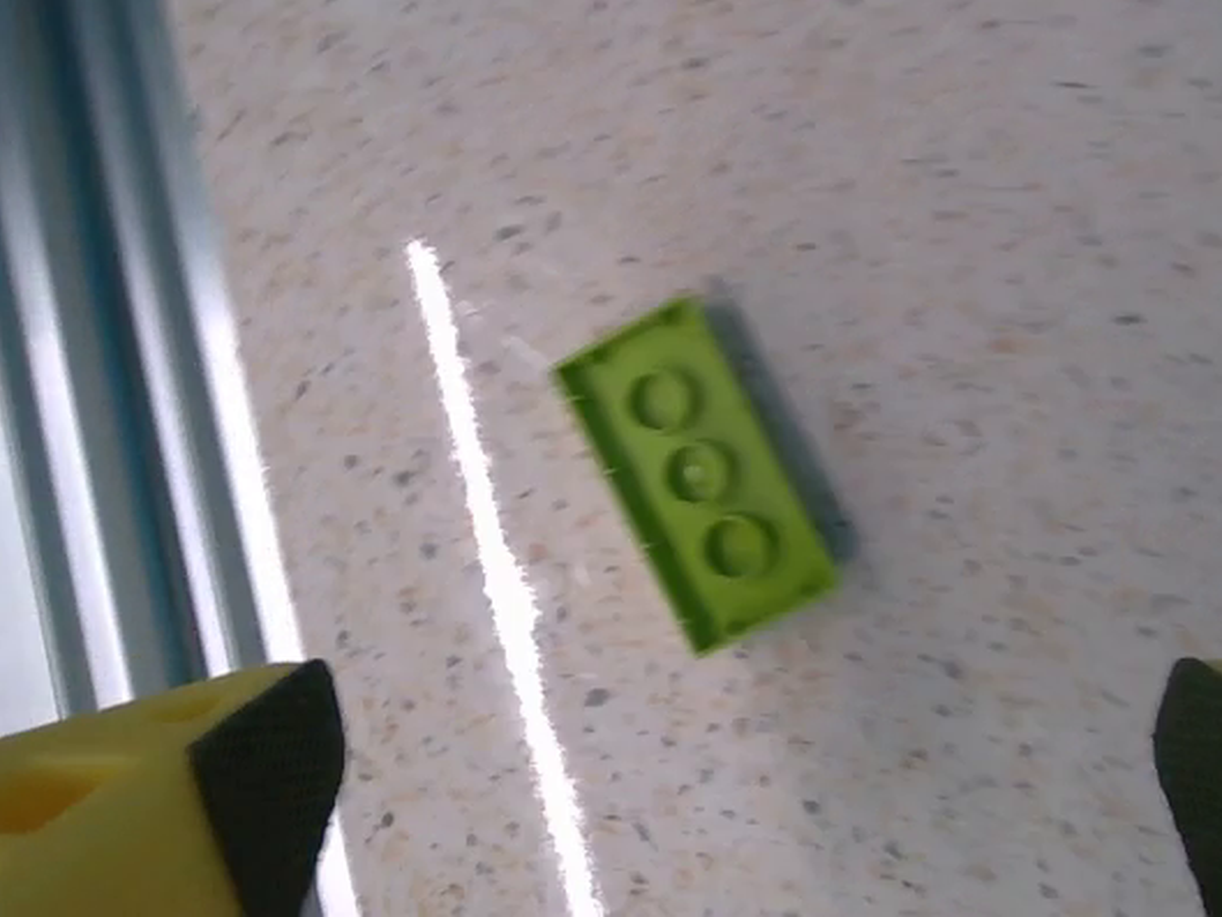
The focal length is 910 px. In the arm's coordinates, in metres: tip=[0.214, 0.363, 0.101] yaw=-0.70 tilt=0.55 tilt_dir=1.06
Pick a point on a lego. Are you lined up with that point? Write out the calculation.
Lego: at (694, 474)
Going straight down, the gripper lands at: (794, 588)
Gap right in the picture ≈ -0.019 m
Gap up in the picture ≈ 0.022 m
Picture right, in the arm's axes = (cos(yaw), sin(yaw)) = (cos(-0.70), sin(-0.70)) = (0.765, -0.644)
Picture up, in the arm's axes = (-sin(yaw), cos(yaw)) = (0.644, 0.765)
Move = gap right × picture right + gap up × picture up = -0.019 × (0.765, -0.644) + 0.022 × (0.644, 0.765) = (0.000, 0.029) m
New position = tip + move = (0.214, 0.363) + (0.000, 0.029) = (0.214, 0.392) m
Length of the move = √(0.000² + 0.029²) = 0.029 m
Lined up (within 0.02 m)? 0.029 ≥ 0.02, so no
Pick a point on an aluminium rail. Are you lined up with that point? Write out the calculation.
Aluminium rail: at (86, 269)
Going straight down, the gripper lands at: (794, 588)
Gap right in the picture ≈ -0.169 m
Gap up in the picture ≈ 0.070 m
Picture right, in the arm's axes = (cos(yaw), sin(yaw)) = (cos(-0.70), sin(-0.70)) = (0.765, -0.644)
Picture up, in the arm's axes = (-sin(yaw), cos(yaw)) = (0.644, 0.765)
Move = gap right × picture right + gap up × picture up = -0.169 × (0.765, -0.644) + 0.070 × (0.644, 0.765) = (-0.084, 0.162) m
New position = tip + move = (0.214, 0.363) + (-0.084, 0.162) = (0.130, 0.525) m
Length of the move = √((-0.084)² + 0.162²) = 0.182 m
Lined up (within 0.02 m)? 0.182 ≥ 0.02, so no
